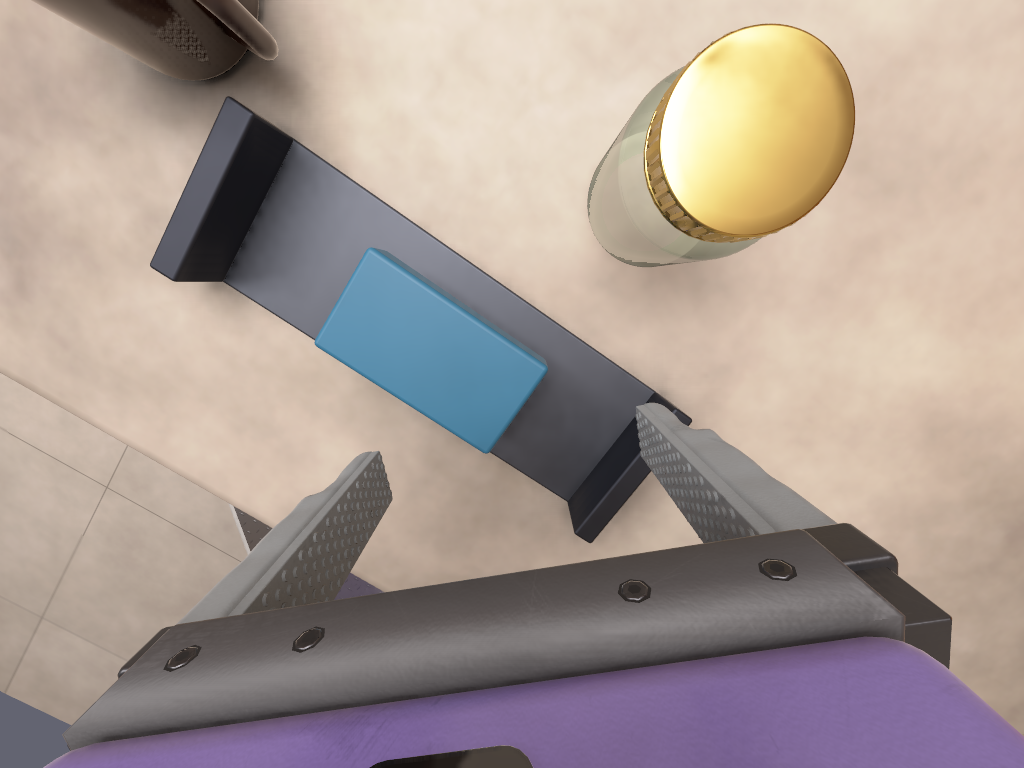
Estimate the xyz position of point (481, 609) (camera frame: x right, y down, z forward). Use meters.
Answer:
(-0.005, 0.035, 0.064)

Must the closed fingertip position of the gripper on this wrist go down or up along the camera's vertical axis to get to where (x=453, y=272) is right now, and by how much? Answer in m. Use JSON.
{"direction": "up", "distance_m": 0.101}

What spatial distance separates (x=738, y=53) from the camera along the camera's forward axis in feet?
0.440

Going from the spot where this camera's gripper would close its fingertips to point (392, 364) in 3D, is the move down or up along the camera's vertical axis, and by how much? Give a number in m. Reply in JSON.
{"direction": "up", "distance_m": 0.041}

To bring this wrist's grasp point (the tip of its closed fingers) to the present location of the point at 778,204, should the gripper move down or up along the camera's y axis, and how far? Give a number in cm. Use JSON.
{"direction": "up", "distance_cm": 9.2}

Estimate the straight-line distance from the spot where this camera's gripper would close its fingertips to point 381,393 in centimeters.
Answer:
13.8

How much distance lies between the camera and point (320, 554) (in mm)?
125

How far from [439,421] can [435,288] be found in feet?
0.230

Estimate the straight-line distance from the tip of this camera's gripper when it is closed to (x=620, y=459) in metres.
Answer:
0.109

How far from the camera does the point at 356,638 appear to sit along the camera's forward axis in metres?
0.063

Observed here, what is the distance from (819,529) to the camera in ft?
0.266

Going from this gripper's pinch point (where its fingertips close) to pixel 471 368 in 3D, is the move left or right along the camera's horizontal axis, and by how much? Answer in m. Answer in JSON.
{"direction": "left", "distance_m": 0.020}

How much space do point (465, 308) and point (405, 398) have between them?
5.7 cm

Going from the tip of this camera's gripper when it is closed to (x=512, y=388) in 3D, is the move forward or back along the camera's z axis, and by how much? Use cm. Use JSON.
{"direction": "forward", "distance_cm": 3.8}

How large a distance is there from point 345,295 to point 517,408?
105 mm

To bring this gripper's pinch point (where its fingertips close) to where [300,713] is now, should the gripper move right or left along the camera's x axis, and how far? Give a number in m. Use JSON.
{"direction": "left", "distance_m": 0.027}

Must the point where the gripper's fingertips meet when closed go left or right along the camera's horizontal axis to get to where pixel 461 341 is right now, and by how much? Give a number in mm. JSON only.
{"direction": "left", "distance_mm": 25}

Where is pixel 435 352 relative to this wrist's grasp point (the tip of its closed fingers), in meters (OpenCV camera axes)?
(-0.039, -0.047, 0.035)

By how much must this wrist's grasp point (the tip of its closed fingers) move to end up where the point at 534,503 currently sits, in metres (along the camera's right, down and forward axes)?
(0.017, 0.056, 0.121)

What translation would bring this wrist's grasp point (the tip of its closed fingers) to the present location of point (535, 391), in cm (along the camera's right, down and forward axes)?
(1.6, -2.5, 9.9)
